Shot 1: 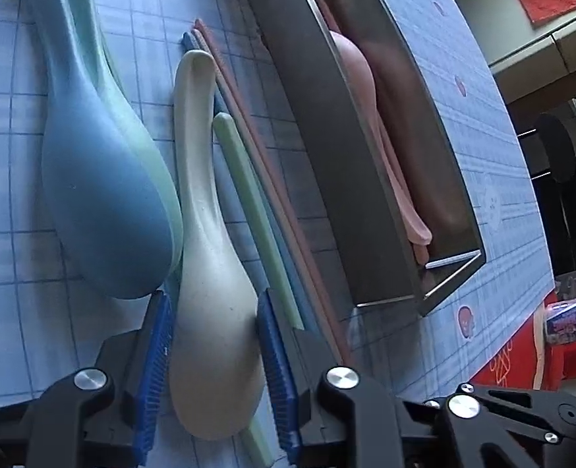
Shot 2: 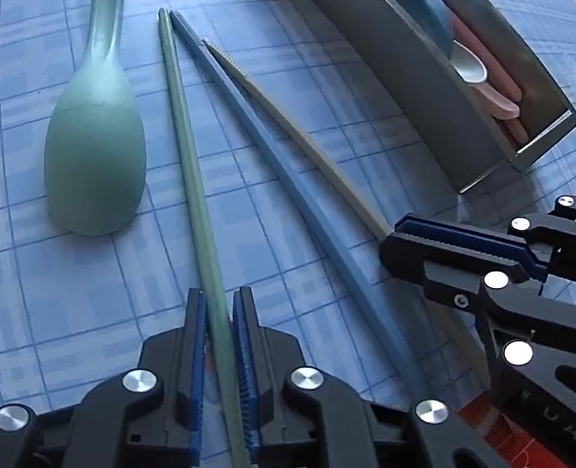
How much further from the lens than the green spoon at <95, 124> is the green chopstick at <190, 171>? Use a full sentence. From the camera, the green chopstick at <190, 171> is more distant than the green spoon at <95, 124> by 2.4 centimetres.
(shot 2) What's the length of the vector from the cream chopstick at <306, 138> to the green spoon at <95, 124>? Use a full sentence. A string stretched from the cream chopstick at <306, 138> to the green spoon at <95, 124> would measure 8.2 centimetres.
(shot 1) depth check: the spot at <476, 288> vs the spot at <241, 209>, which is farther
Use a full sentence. Between the spot at <476, 288> and the spot at <241, 209>, the object deeper in the scene is the spot at <476, 288>.
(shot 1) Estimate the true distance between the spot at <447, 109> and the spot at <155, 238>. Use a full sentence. The segment joining the spot at <447, 109> and the spot at <155, 238> has a length of 34.0 centimetres.
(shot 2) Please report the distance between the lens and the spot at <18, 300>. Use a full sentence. In camera coordinates, the spot at <18, 300> has a depth of 10.9 centimetres.
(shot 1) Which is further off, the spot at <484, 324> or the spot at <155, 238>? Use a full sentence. Looking at the spot at <484, 324> and the spot at <155, 238>, the one further back is the spot at <484, 324>.
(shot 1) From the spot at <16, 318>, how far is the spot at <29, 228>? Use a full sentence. The straight-line distance between the spot at <16, 318> and the spot at <29, 228> is 2.9 centimetres.
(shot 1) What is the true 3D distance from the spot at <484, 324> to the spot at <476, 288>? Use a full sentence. The straight-line distance between the spot at <484, 324> and the spot at <476, 288> is 3.3 centimetres.
